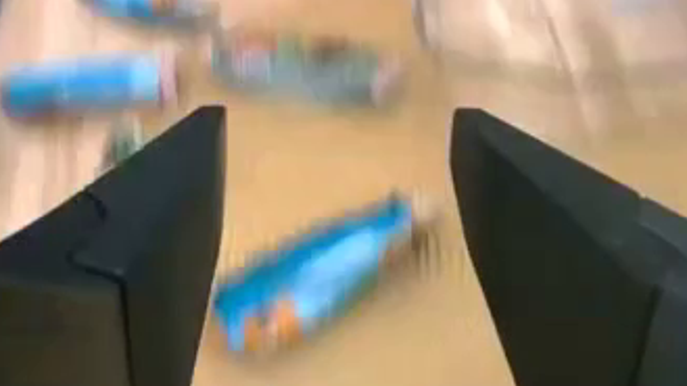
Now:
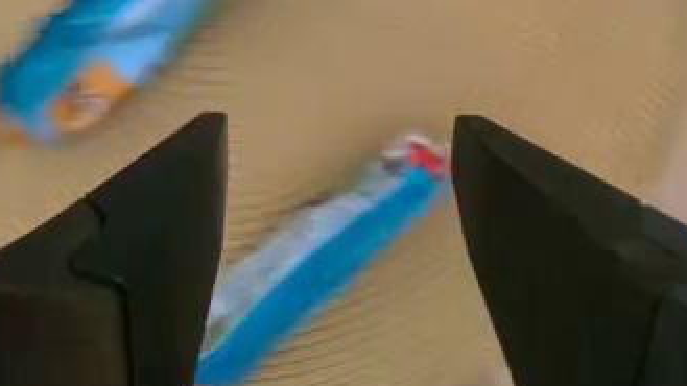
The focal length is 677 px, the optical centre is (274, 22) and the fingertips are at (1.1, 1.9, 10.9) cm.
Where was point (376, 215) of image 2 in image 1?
out of view
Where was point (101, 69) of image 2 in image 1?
[281, 312]
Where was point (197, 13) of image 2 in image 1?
[355, 287]
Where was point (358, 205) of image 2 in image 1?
out of view
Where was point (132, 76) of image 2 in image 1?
[301, 325]
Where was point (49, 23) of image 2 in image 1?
[261, 266]
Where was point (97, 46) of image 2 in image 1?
[283, 292]
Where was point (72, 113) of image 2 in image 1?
[256, 342]
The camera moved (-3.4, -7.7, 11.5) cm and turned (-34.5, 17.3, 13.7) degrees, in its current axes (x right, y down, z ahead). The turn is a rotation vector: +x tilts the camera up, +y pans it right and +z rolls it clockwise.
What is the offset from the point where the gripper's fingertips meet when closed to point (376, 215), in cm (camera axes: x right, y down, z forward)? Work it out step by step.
Match in image 1: out of view, so can't triangulate
Depth by eye ≈ 21.7 cm
Right of the camera = (x - centre x) * depth / focal length = (376 - 274) * 21.7 / 677 = 3.3 cm
Down from the camera = (y - centre y) * depth / focal length = (215 - 22) * 21.7 / 677 = 6.2 cm
From the fingertips = (right, down, depth) - fingertips = (3.3, 6.2, 21.7) - (1.1, 1.9, 10.9) = (2.2, 4.3, 10.8) cm
Between the fingers? no
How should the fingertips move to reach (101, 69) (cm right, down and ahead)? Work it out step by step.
Match in image 1: (281, 312)
Lens distortion: small
Without the rotation = (281, 312) rotated by (34.5, -17.3, -13.7) degrees = (91, -95)
Shift in y = -95 - 69 = -164 px
Pixels from centre = -95 - 22 = -117 px
Depth = (focal length * move down - pixels from centre * move ahead) / shift = (677 * (-7.7) - (-117) * 11.5) / (-164) = (-5212.9 - (-1345.5)) / (-164) = -3867.4 / (-164) = 23.6 cm
Right of the camera = (x - centre x) * depth / focal length = (101 - 274) * 23.6 / 677 = -6.0 cm
Down from the camera = (y - centre y) * depth / focal length = (69 - 22) * 23.6 / 677 = 1.6 cm
From the fingertips = (right, down, depth) - fingertips = (-6.0, 1.6, 23.6) - (1.1, 1.9, 10.9) = (-7.1, -0.3, 12.7) cm
Between the fingers? no
